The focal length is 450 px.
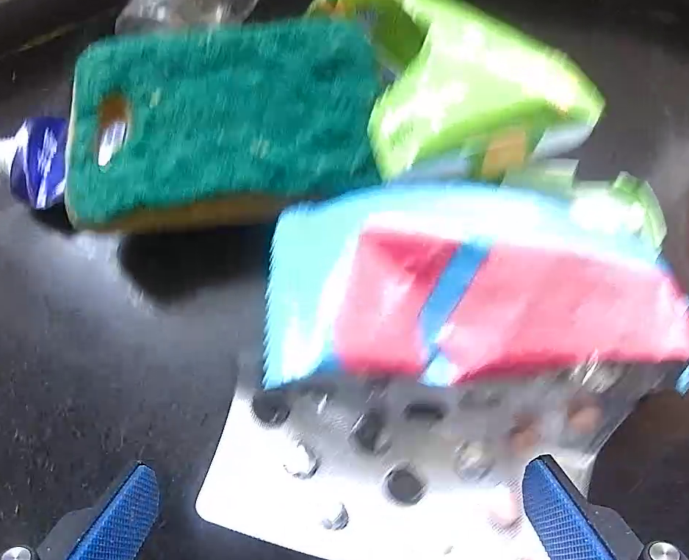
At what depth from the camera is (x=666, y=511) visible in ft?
0.44

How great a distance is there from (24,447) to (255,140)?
0.15 m

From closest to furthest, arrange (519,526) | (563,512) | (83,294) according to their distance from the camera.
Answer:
(563,512)
(519,526)
(83,294)

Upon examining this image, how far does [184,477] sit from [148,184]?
0.336ft

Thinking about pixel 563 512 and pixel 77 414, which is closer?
pixel 563 512

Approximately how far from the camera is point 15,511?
131mm

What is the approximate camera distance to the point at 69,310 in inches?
6.48

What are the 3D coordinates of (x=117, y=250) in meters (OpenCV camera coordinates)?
(-0.096, -0.015, 0.175)

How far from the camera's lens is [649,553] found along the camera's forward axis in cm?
5.9

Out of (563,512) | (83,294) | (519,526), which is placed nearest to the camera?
(563,512)

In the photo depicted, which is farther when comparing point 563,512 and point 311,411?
point 311,411

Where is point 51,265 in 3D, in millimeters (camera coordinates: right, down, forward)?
(-130, -10, 173)

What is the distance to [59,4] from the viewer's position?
199 mm

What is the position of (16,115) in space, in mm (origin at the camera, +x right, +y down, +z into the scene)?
(-198, -110, 212)

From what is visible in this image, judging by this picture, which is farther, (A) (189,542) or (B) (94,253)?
(B) (94,253)

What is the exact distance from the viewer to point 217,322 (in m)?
0.16

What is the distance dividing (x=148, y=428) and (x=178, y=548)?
0.05 meters

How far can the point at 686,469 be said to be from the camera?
0.462 feet

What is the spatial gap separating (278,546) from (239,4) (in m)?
0.24

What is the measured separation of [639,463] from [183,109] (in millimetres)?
218

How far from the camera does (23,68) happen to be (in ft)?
0.74

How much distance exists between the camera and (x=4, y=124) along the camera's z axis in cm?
20.9

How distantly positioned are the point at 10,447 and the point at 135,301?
0.279ft
